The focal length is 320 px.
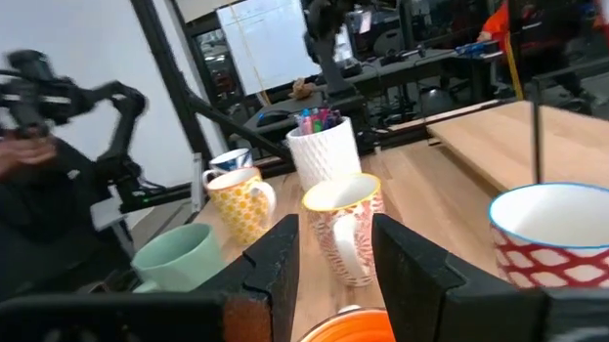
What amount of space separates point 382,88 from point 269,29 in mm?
2400

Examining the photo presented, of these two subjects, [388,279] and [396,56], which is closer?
[388,279]

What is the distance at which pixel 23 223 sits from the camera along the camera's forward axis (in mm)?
1115

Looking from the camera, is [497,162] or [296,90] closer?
[497,162]

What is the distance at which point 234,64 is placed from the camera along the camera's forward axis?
10.879ft

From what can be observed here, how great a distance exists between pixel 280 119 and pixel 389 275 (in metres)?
1.048

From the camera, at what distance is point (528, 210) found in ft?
0.789

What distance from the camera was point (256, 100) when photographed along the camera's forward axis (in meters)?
3.356

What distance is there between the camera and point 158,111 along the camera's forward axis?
277.0cm

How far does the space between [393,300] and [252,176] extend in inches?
16.62

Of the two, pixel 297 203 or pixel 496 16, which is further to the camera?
pixel 496 16

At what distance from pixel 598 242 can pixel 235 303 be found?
10.96 inches

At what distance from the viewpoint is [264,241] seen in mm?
81

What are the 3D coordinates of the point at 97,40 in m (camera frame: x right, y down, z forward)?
(-1.565, -0.986, 2.411)

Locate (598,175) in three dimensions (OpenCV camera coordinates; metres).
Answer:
(0.316, 0.005, 0.333)

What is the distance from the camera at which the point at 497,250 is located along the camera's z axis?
22.7 centimetres

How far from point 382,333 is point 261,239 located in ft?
0.446

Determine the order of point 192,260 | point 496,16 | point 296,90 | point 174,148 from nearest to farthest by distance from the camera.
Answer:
point 192,260 < point 296,90 < point 496,16 < point 174,148

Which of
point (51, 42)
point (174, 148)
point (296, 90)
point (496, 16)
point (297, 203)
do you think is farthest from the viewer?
point (174, 148)

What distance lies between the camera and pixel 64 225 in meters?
1.190

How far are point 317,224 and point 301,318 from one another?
0.102m

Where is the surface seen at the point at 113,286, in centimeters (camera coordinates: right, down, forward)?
(-27.4, 16.6, 45.5)

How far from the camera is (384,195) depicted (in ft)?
1.740
